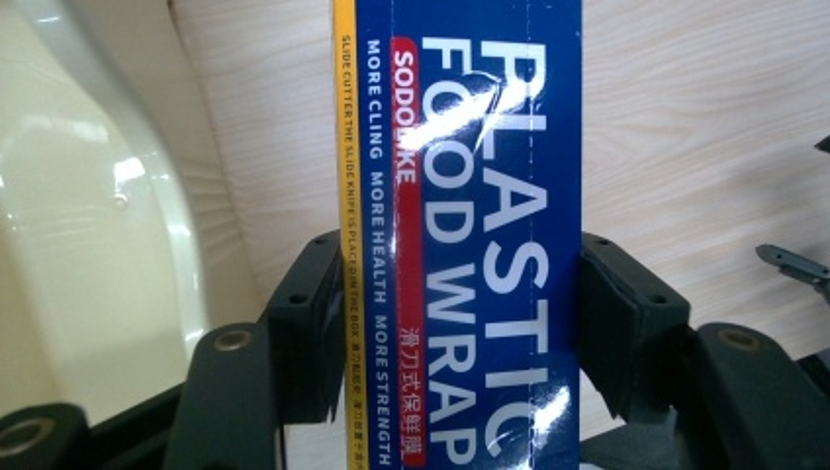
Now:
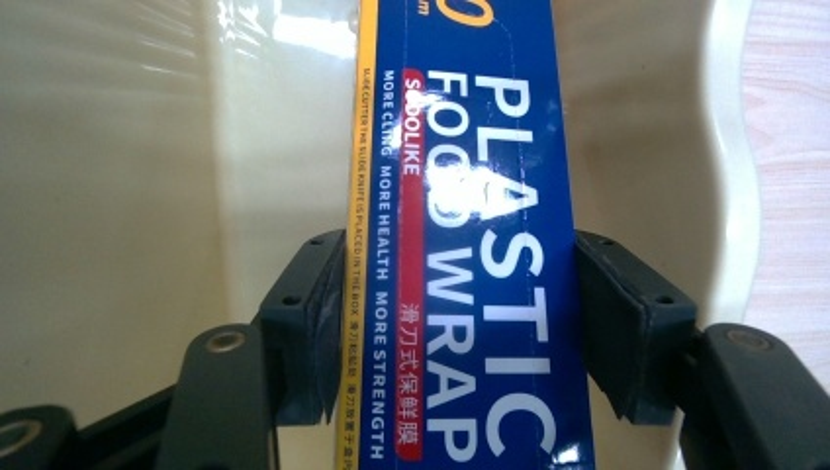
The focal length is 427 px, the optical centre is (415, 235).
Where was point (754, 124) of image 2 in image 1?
hidden
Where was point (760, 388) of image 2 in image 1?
on the gripper
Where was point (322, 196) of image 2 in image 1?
[135, 327]
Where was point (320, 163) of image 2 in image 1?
[126, 304]
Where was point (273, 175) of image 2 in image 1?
[92, 322]
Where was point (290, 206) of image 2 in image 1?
[113, 341]
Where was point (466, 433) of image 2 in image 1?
moved
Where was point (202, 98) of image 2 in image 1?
[17, 286]
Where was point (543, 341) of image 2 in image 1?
moved
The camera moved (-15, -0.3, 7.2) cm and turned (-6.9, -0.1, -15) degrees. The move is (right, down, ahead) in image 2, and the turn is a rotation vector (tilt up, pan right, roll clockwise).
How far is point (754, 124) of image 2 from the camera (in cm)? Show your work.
Match in image 1: hidden, so can't triangulate
Depth ≈ 24.3 cm
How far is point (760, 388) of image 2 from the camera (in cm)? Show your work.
Match in image 1: it moves with the camera, so can't triangulate
Depth ≈ 5.6 cm
